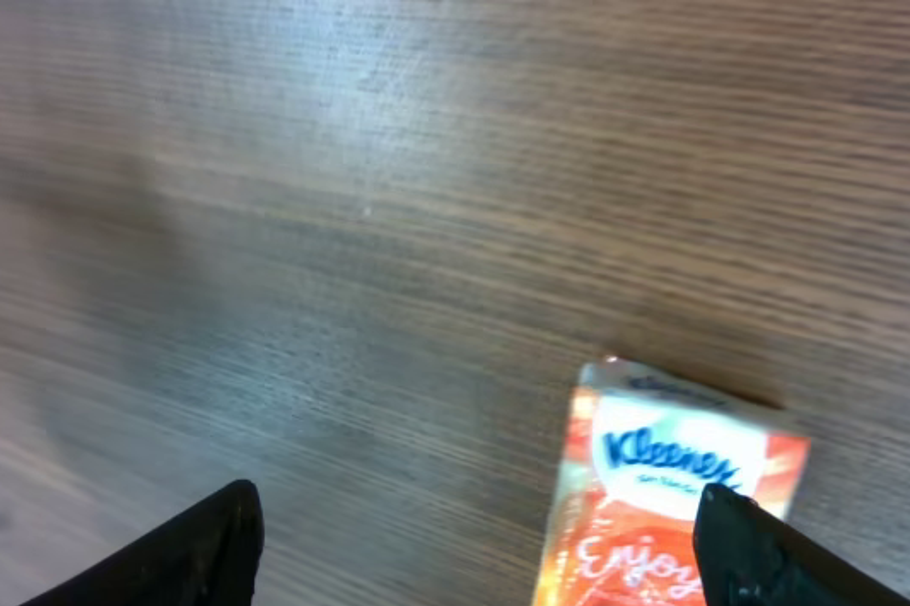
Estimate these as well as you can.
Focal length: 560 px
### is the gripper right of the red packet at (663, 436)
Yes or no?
No

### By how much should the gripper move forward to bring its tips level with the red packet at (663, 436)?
Approximately 28 mm

